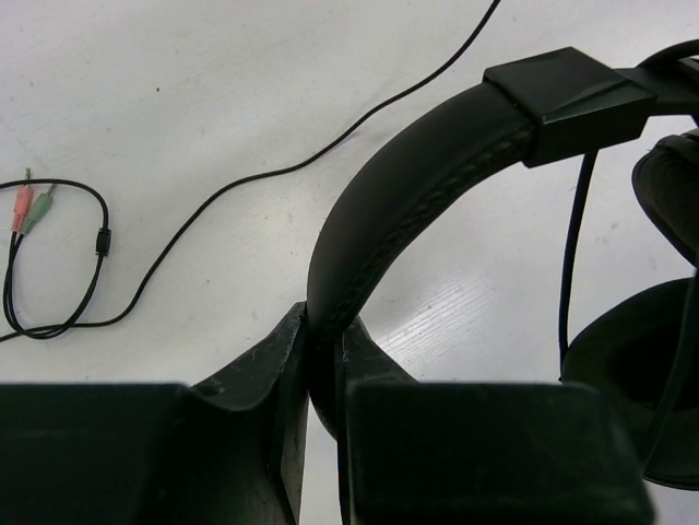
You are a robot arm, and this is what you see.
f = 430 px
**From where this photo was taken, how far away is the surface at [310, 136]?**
~13.7 inches

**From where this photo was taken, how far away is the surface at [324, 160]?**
~13.8 inches

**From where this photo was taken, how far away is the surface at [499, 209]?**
~14.7 inches

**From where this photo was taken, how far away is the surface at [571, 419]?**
~1.3 inches

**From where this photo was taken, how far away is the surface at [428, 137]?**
~3.9 inches

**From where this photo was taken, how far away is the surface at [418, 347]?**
~14.2 inches

